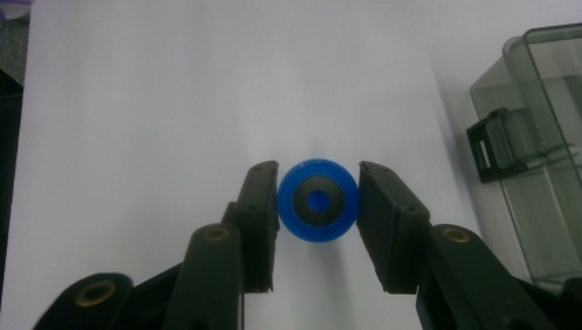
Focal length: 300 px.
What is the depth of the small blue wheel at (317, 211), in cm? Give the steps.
Real size: about 2.4 cm
Edges: (317, 160), (317, 241)
Apparent size = 241 - 160 = 81 px
Depth = focal length * real size / apparent size = 300 * 2.4 / 81 = 8.9 cm
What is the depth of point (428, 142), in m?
0.146
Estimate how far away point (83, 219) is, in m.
0.138
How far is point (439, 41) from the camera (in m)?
0.162
